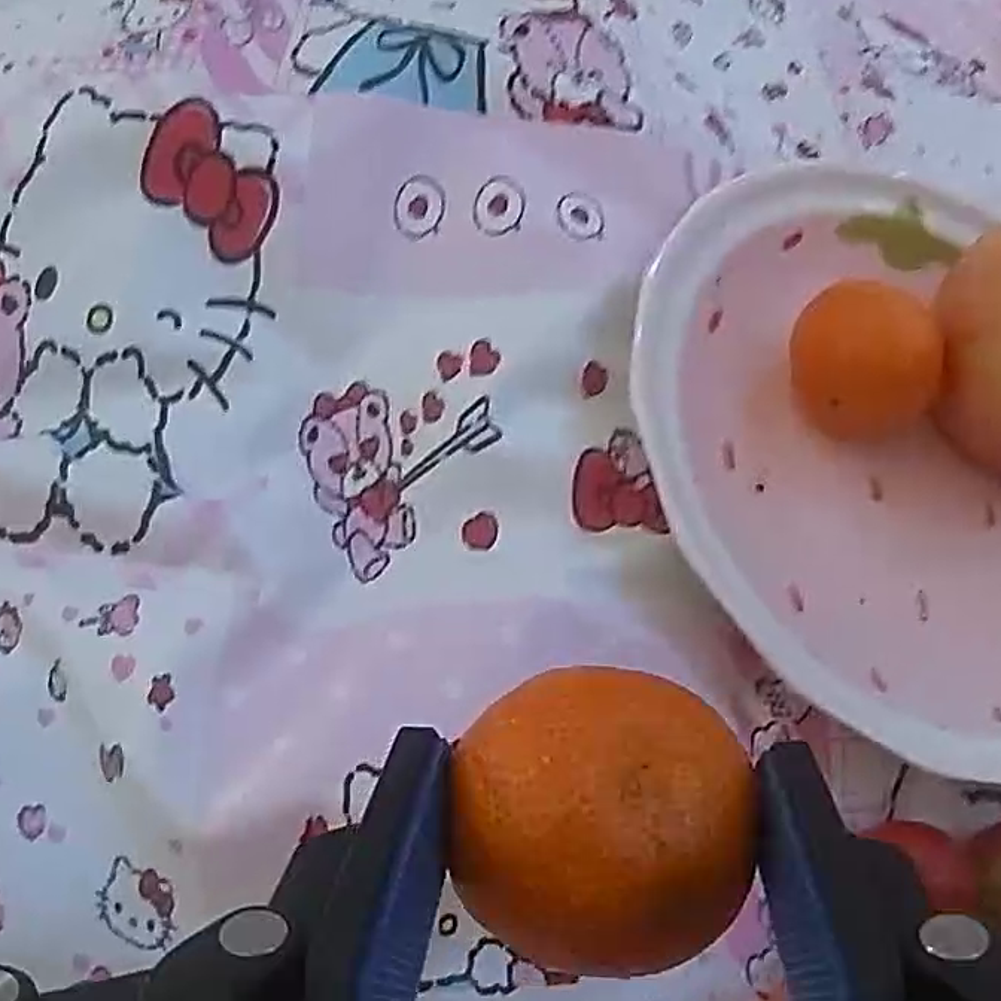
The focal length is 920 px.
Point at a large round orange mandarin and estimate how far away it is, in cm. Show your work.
Pixel: (607, 800)
Endpoints: (452, 821), (755, 821)
Apparent span = 755 - 452 = 303 px
True span ≈ 3.7 cm
Distance = focal length * true span / apparent span = 920 * 3.7 / 303 = 11.2 cm
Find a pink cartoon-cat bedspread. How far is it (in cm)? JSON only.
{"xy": [118, 404], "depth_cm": 19.9}
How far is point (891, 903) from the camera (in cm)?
8.3
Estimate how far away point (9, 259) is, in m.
0.195
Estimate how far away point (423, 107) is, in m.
0.241
